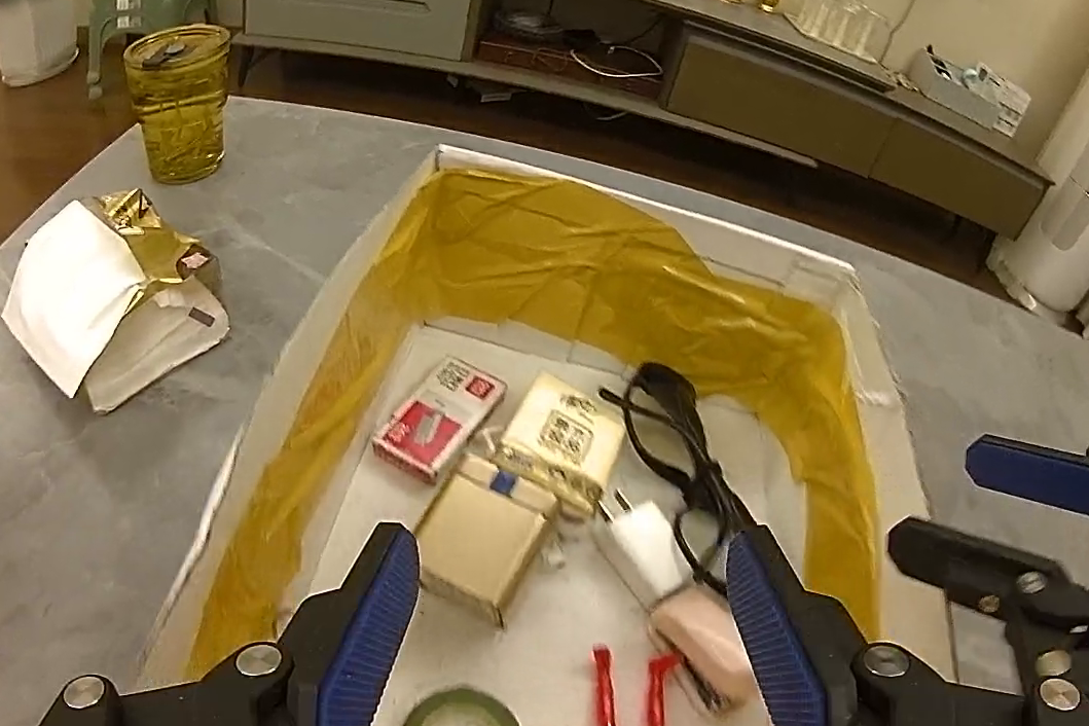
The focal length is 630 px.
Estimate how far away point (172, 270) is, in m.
0.281
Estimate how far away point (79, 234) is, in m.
0.274
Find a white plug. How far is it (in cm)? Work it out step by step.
Position in the image: (637, 539)
Edge pixels: (618, 511), (675, 592)
Span in the image = √((675 − 618)² + (592 − 511)²) = 99 px
Real span ≈ 4.6 cm
Depth = focal length × real span / span in the image = 630 × 4.6 / 99 = 29.3 cm
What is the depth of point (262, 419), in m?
0.172
